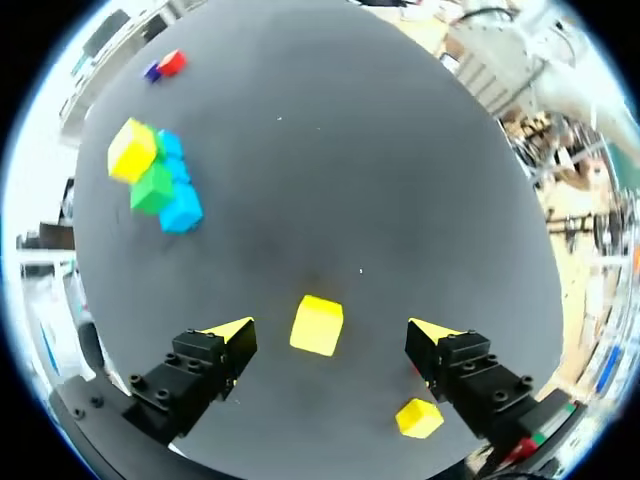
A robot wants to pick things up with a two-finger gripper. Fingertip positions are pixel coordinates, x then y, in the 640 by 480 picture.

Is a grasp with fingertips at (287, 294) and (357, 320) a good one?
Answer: Yes

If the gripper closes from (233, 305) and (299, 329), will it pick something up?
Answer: No

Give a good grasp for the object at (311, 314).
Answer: [[285, 310], [351, 328]]

